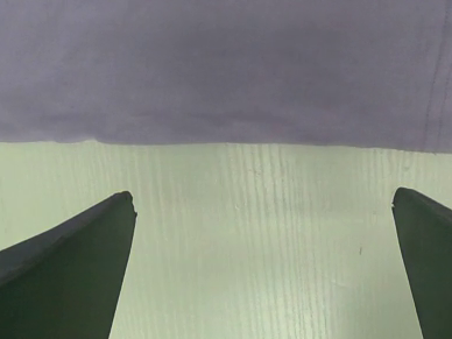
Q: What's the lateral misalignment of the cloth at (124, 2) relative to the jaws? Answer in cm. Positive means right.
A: -7.2
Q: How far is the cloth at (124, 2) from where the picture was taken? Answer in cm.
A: 22.0
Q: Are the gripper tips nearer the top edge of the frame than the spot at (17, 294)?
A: yes
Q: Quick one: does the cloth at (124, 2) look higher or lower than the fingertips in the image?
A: higher
